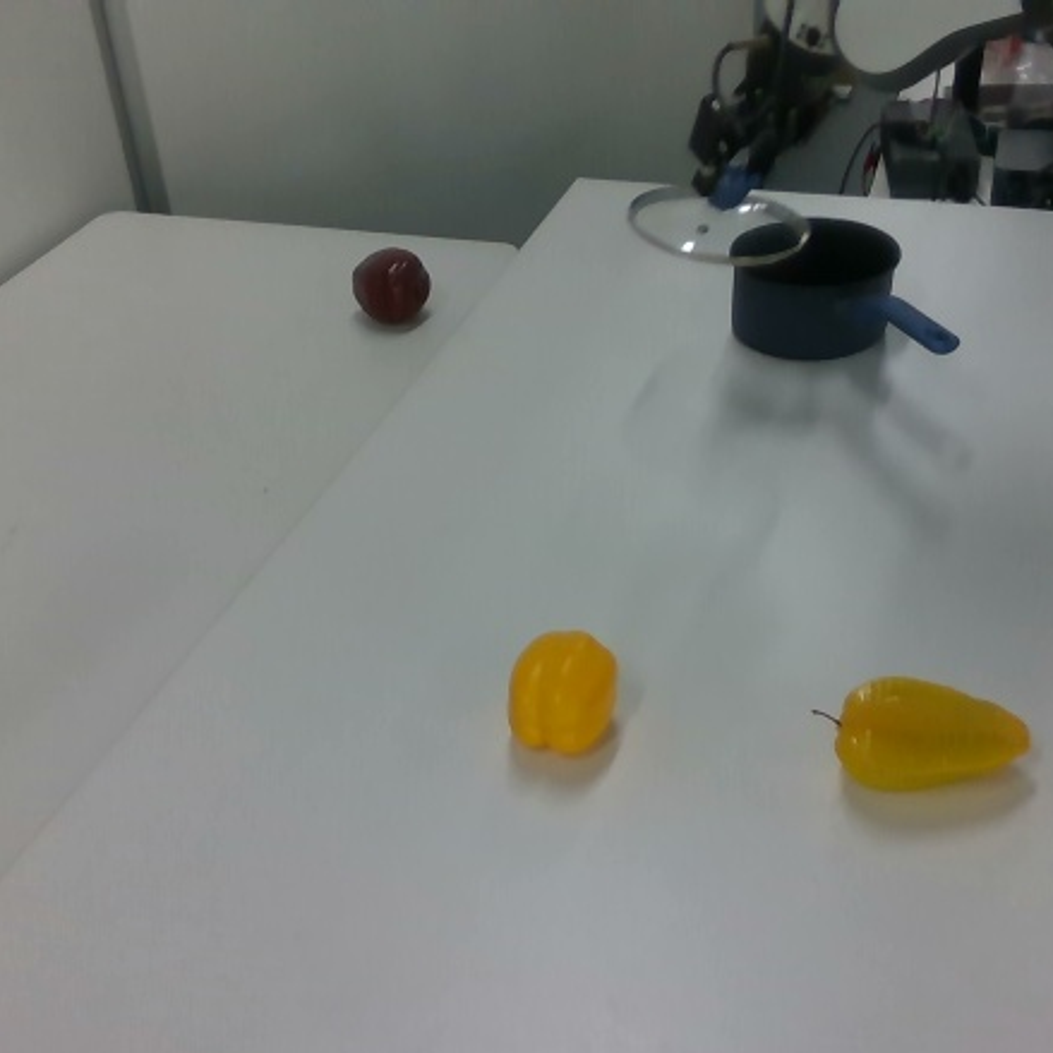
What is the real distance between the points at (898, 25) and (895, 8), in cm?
1.1
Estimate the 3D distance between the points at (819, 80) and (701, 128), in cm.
10.6
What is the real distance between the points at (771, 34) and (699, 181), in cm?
15.5
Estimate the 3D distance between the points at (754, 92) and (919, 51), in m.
0.225
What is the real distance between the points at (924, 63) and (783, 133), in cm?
26.6
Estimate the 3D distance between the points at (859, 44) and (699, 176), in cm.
28.4
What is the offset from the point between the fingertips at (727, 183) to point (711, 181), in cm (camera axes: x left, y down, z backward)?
2.1, 0.7, 3.4
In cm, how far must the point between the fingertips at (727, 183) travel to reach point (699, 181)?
4.2
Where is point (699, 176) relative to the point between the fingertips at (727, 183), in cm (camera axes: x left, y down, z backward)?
3.1, 0.2, 3.3
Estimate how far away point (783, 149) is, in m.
1.322
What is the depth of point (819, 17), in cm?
115.3
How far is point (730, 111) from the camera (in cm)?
124.4
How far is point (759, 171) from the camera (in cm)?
134.8
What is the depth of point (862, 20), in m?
1.032
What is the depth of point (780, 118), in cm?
127.9
